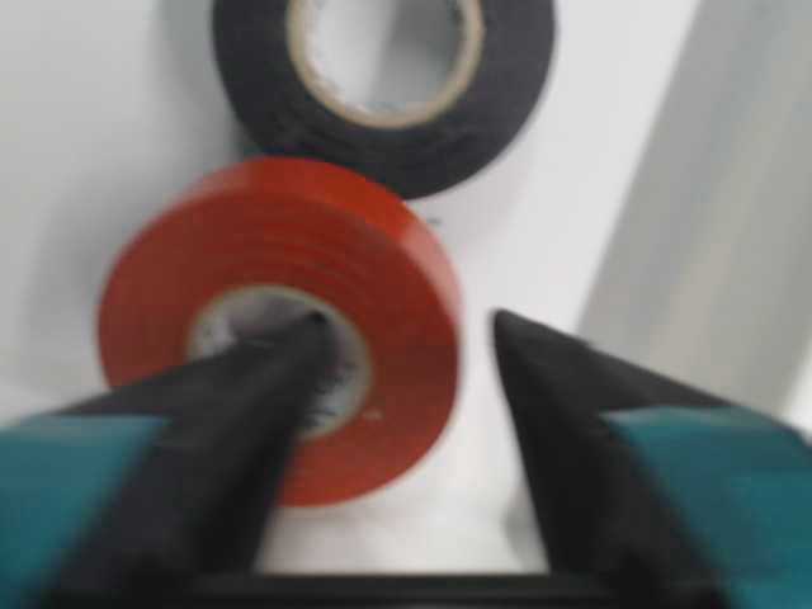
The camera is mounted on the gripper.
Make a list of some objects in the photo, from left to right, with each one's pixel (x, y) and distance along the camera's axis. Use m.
- black electrical tape roll: [265, 88]; 0.159 m
- red electrical tape roll: [334, 237]; 0.142 m

